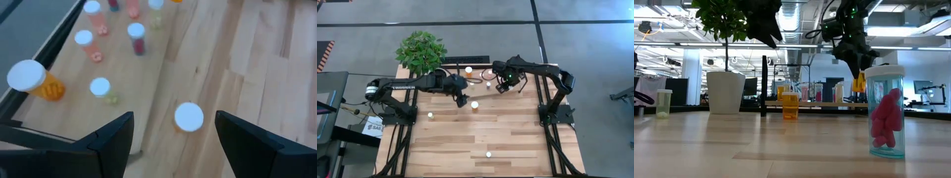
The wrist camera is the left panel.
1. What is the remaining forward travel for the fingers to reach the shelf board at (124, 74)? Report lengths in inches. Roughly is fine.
7
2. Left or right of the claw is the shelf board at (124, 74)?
left
